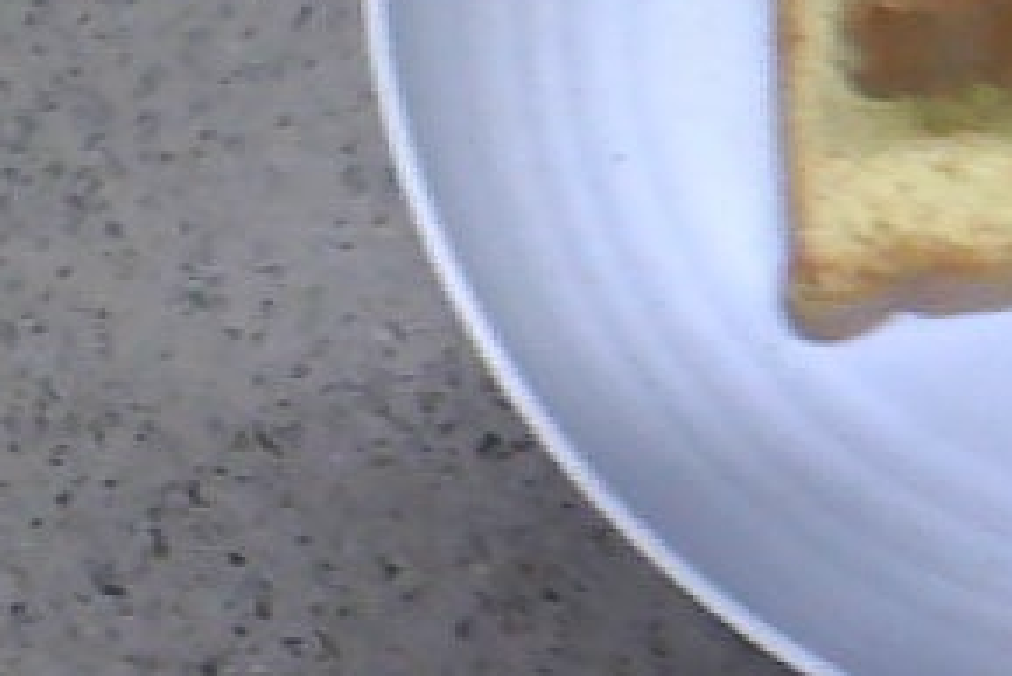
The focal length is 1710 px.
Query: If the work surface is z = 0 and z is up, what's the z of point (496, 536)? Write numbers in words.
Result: zero inches
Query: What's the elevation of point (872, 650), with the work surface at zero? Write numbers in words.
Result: one inch
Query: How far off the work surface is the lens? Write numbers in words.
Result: nine inches
